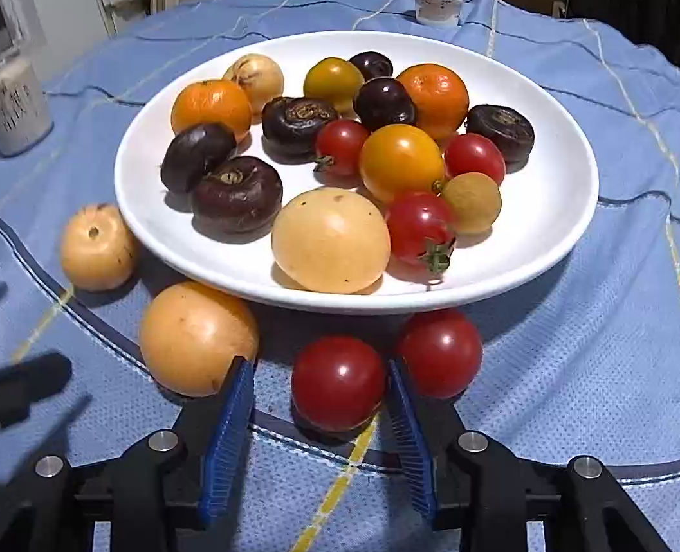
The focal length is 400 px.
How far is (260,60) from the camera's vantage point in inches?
8.36

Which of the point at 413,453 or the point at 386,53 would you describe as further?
the point at 386,53

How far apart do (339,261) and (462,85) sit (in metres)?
0.135

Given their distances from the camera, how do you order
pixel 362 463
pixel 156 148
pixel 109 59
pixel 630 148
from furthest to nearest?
1. pixel 109 59
2. pixel 630 148
3. pixel 156 148
4. pixel 362 463

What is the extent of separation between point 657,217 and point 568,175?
2.79 inches

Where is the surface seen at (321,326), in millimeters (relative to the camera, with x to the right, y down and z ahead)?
(-7, 20, 154)

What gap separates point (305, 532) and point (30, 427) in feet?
0.403

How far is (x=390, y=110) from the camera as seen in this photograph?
174mm

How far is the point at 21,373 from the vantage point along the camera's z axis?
94mm

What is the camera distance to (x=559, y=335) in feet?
0.468

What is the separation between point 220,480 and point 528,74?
395 mm

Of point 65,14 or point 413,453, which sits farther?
point 65,14

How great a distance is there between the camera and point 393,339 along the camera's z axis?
0.150 metres

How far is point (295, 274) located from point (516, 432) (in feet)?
0.313

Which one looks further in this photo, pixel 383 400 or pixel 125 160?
pixel 125 160

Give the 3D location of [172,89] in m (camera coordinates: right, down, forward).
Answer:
(-0.108, -0.121, 0.220)

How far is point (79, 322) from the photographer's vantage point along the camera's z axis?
156 mm

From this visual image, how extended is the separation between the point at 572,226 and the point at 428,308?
0.076 m

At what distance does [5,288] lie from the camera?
0.539ft

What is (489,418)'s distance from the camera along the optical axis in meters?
0.124

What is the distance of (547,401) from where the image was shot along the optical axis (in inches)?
4.97

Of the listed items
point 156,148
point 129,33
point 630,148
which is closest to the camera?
point 156,148

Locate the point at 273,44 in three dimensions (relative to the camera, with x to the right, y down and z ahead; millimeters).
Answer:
(-49, -175, 261)
